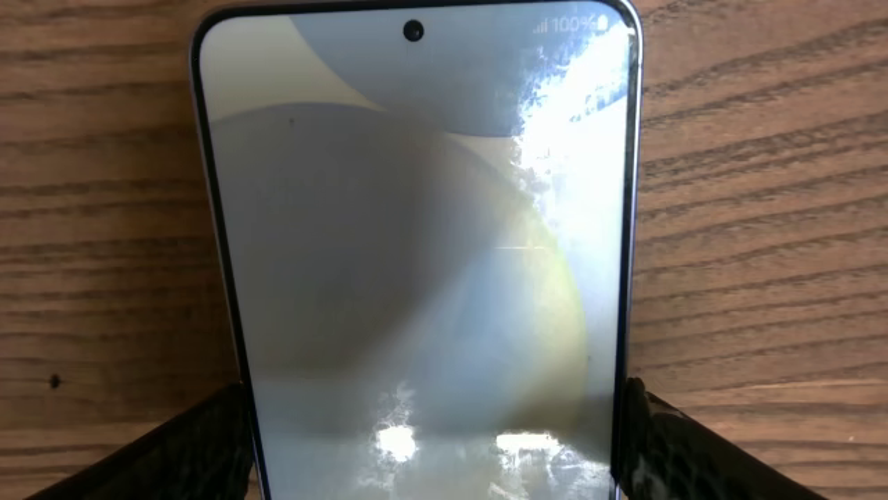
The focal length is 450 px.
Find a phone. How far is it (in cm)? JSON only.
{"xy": [421, 129], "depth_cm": 7.6}
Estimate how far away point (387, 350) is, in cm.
8.5
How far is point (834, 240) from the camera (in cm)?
9.4
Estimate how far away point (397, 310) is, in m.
0.083
